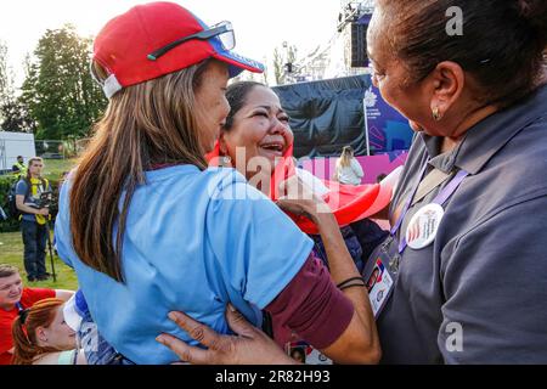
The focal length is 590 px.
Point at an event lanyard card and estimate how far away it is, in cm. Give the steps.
Pixel: (382, 275)
Edge pixels: (374, 317), (389, 236)
Apparent size = sqrt((389 - 374)^2 + (317 - 236)^2) = 82 px
True size ≈ 13.8 cm
Depth = focal length * true size / apparent size = 590 * 13.8 / 82 = 99.3 cm
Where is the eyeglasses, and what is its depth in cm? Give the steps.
Pixel: (202, 35)
Edge pixels: (147, 56), (232, 32)
Apparent size = sqrt((232 - 147)^2 + (56 - 32)^2) = 88 px
True size ≈ 14.1 cm
Depth = focal length * true size / apparent size = 590 * 14.1 / 88 = 94.5 cm
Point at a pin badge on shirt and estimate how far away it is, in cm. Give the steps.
Pixel: (424, 226)
Edge pixels: (411, 247), (438, 204)
Apparent size = sqrt((438 - 411)^2 + (247 - 204)^2) = 51 px
True size ≈ 7.4 cm
Depth = focal length * true size / apparent size = 590 * 7.4 / 51 = 85.6 cm
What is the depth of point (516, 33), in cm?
78.8
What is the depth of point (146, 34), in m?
0.89
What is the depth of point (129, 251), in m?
0.83
